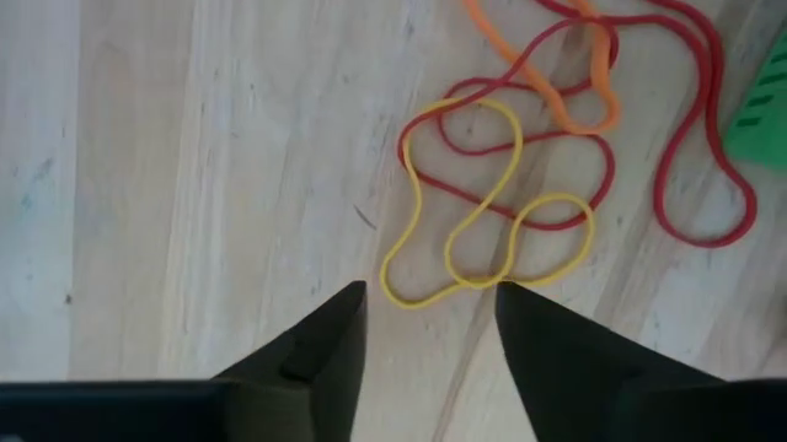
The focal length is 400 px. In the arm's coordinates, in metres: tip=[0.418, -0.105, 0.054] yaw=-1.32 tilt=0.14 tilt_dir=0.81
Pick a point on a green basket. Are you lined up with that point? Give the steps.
Green basket: at (755, 140)
Spot straight below the gripper: (431, 240)
Offset right in the image ~ 0.102 m
Offset up in the image ~ 0.041 m
Image right, in the arm's axes = (cos(yaw), sin(yaw)) = (cos(-1.32), sin(-1.32)) = (0.248, -0.969)
Image up, in the arm's axes = (-sin(yaw), cos(yaw)) = (0.969, 0.248)
Move = offset right * image right + offset up * image up = 0.102 * (0.248, -0.969) + 0.041 * (0.969, 0.248) = (0.065, -0.089) m
Target = tip + move = (0.418, -0.105) + (0.065, -0.089) = (0.483, -0.194) m
Length of the move = sqrt(0.065**2 + (-0.089)**2) = 0.110 m
Lined up (within 0.02 m)? 0.110 >= 0.02, so no
